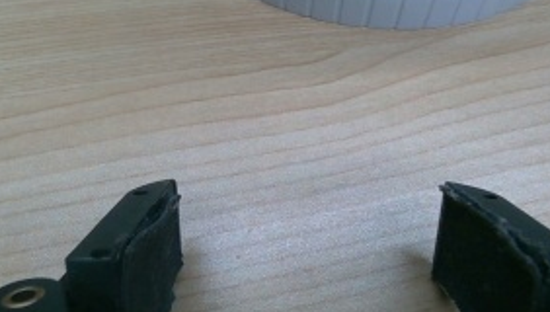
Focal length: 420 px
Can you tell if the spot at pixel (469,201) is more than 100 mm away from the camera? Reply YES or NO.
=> NO
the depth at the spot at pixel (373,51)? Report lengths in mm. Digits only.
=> 148
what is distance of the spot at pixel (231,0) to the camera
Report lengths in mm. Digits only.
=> 162
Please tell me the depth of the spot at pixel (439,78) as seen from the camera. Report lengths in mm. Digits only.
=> 141
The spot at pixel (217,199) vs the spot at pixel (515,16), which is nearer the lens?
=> spot at pixel (217,199)
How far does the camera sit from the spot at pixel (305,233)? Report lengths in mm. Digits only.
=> 110
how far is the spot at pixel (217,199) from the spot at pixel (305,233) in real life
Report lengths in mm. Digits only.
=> 25
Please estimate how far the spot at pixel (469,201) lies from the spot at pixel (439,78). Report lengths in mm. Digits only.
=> 70
